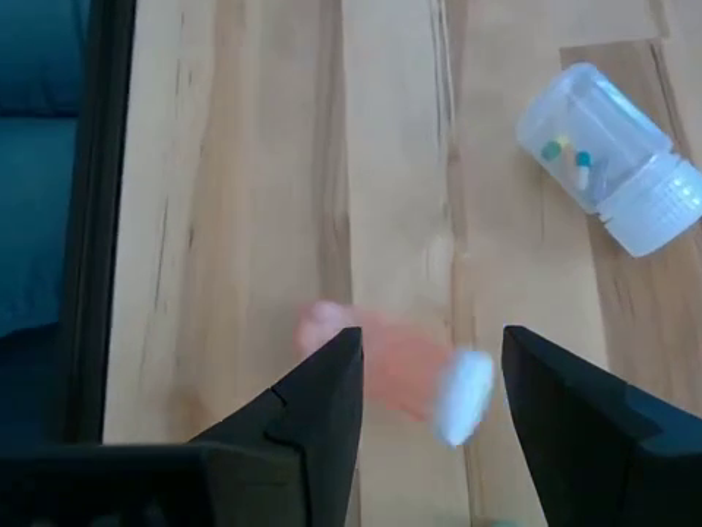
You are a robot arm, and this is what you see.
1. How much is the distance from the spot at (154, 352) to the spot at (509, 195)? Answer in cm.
14.6 centimetres
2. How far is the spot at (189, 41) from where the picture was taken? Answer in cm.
21.3 centimetres
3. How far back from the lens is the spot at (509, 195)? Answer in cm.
17.2 centimetres
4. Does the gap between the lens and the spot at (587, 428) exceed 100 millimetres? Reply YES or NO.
NO
